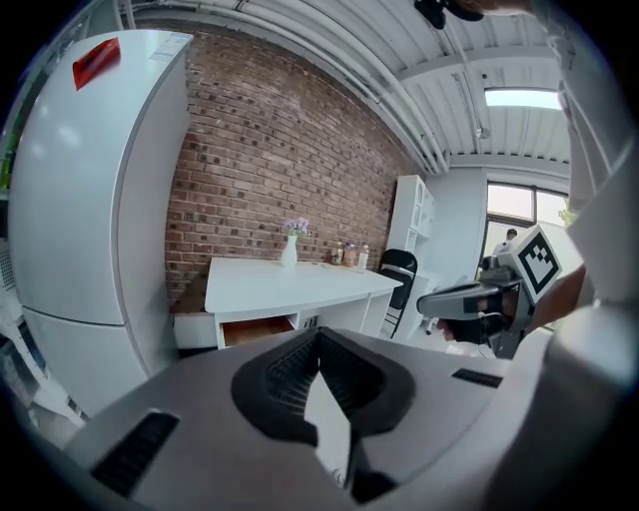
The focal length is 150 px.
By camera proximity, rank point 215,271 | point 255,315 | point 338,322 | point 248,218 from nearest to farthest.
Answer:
point 255,315, point 215,271, point 248,218, point 338,322

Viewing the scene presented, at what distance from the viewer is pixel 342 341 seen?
0.08 m

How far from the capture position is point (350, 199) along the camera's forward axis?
137.5 cm

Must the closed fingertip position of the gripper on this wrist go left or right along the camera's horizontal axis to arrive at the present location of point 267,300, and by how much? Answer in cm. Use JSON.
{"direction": "left", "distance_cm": 18.6}

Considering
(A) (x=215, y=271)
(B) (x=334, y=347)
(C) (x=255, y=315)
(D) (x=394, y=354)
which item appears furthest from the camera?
(A) (x=215, y=271)

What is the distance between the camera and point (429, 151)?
172.6 centimetres

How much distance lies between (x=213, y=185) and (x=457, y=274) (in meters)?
3.24

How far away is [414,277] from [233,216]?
177.3cm

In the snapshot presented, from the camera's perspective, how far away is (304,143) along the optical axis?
986 millimetres

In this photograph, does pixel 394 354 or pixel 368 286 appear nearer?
pixel 394 354

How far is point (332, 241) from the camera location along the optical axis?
1.36 meters

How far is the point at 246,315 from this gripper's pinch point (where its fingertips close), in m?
0.47

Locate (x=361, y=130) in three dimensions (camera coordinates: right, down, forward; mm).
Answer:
(442, -1286, 1272)

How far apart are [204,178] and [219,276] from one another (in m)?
0.60

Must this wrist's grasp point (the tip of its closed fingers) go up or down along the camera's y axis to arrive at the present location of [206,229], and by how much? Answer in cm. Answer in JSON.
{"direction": "up", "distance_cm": 20.2}

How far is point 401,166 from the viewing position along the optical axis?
1817 millimetres

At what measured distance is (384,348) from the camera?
69 mm

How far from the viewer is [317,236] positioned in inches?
48.97

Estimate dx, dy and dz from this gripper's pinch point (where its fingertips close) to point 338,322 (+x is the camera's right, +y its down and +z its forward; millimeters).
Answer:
(146, 486, 1003)

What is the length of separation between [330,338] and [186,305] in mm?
1135

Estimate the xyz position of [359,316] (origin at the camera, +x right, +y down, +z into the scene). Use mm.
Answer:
(276, 427, 959)

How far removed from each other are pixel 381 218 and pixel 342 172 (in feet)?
2.58

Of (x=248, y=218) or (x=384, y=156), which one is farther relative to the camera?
(x=384, y=156)

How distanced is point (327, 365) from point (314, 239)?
1163 mm

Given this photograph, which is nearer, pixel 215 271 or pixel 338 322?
pixel 215 271

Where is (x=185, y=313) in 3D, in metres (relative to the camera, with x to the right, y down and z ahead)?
(-0.880, 0.395, 0.759)

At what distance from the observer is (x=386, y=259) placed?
67.89 inches
